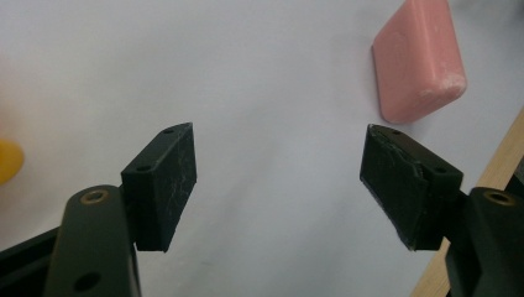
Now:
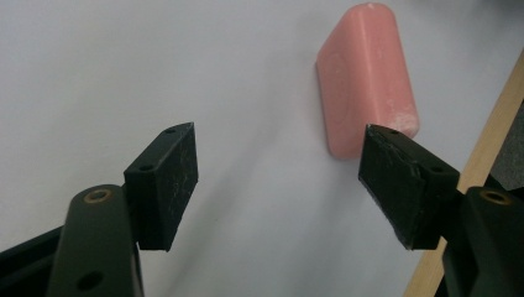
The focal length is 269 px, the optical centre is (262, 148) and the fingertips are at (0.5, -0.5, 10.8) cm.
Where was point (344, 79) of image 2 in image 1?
[402, 50]
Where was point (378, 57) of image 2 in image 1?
[435, 31]
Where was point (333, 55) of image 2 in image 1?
[392, 33]
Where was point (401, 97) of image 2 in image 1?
[452, 61]
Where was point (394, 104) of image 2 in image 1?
[447, 66]
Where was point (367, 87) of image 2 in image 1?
[425, 52]
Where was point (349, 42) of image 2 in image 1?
[409, 21]
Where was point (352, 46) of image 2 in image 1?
[412, 23]
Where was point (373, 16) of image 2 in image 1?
[431, 1]
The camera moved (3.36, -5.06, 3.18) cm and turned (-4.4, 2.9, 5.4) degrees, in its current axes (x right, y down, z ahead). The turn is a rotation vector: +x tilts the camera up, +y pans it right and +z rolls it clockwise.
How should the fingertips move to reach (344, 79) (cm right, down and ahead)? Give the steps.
In image 1: (402, 50)
Lens distortion: small
With the camera's turn undone = (402, 50) rotated by (4.4, -2.9, -5.4) degrees = (379, 16)
Disparity in y = 16 − 79 = -63 px
Pixels from centre = 16 − 148 = -132 px
Depth = (focal length × move down − pixels from centre × move ahead) / disparity = (269 × (-5.06) − (-132) × 3.18) / (-63) = (-1361.14 − (-419.76)) / (-63) = -941.38 / (-63) = 14.9 cm
Right of the camera = (x − centre x) × depth / focal length = (344 − 262) × 14.9 / 269 = 4.5 cm
Down from the camera = (y − centre y) × depth / focal length = (79 − 148) × 14.9 / 269 = -3.8 cm
From the fingertips = (right, down, depth) − fingertips = (4.5, -3.8, 14.9) − (0.5, -0.5, 10.8) = (4.0, -3.3, 4.1) cm
Between the fingers? no
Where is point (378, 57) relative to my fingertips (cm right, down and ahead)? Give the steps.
In image 1: (435, 31)
Lens distortion: small
With the camera's turn undone = (435, 31) rotated by (4.4, -2.9, -5.4) degrees = (410, -6)
Disparity in y = -6 − 57 = -63 px
Pixels from centre = -6 − 148 = -154 px
Depth = (focal length × move down − pixels from centre × move ahead) / disparity = (269 × (-5.06) − (-154) × 3.18) / (-63) = (-1361.14 − (-489.72)) / (-63) = -871.42 / (-63) = 13.8 cm
Right of the camera = (x − centre x) × depth / focal length = (378 − 262) × 13.8 / 269 = 6.0 cm
Down from the camera = (y − centre y) × depth / focal length = (57 − 148) × 13.8 / 269 = -4.7 cm
From the fingertips = (right, down, depth) − fingertips = (6.0, -4.7, 13.8) − (0.5, -0.5, 10.8) = (5.5, -4.2, 3.0) cm
Between the fingers? no
